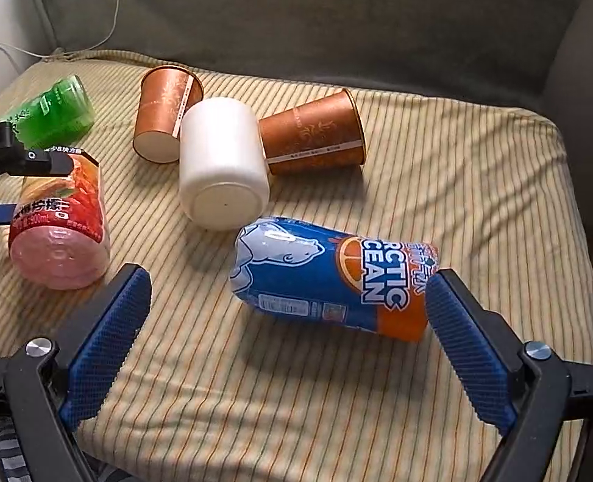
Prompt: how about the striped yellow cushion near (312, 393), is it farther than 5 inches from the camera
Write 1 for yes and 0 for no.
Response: 1

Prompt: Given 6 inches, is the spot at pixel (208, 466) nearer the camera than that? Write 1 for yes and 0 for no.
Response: 0

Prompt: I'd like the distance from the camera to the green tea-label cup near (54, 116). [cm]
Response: 34.8 centimetres

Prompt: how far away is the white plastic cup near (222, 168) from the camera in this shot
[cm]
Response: 26.0 centimetres

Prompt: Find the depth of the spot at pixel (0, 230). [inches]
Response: 12.1 inches

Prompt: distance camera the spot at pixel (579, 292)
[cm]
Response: 25.3 centimetres

